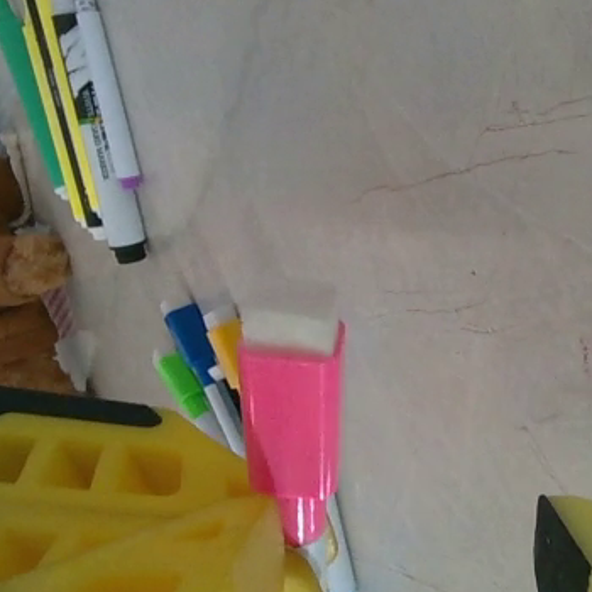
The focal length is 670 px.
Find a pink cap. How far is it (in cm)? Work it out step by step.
Location: (291, 389)
Opposite edges: (246, 434), (339, 434)
Size in the image = 339 - 246 = 93 px
Physical size ~ 1.3 cm
Distance = focal length * physical size / size in the image = 670 * 1.3 / 93 = 9.4 cm
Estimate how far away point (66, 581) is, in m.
0.067
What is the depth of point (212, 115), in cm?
22.3
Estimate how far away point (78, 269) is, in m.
0.428
